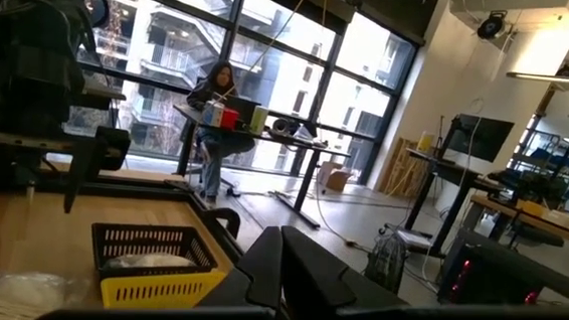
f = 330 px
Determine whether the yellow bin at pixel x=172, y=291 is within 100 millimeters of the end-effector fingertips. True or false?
False
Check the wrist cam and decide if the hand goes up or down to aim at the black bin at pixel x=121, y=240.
Down
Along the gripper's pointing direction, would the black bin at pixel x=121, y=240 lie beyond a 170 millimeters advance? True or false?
True
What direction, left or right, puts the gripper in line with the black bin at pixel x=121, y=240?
Left
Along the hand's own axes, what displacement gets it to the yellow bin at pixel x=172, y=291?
110 millimeters left / 207 millimeters down / 224 millimeters forward
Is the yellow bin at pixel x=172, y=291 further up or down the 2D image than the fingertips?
Down
